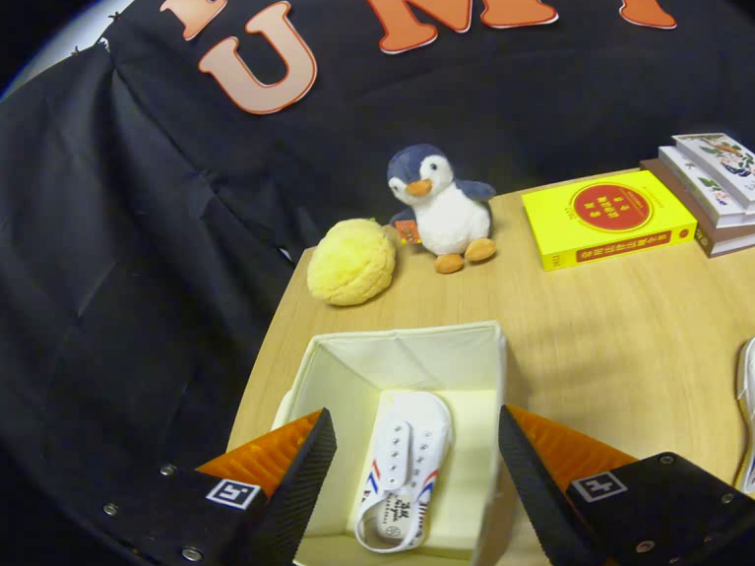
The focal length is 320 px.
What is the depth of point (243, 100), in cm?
60.6
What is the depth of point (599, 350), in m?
0.338
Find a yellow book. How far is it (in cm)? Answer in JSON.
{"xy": [613, 215], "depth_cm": 43.0}
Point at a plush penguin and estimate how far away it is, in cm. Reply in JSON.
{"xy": [443, 198], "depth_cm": 47.7}
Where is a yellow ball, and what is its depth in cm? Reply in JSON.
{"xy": [355, 254], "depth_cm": 50.3}
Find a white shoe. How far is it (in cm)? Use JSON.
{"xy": [412, 439], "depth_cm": 31.6}
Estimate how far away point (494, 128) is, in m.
0.607
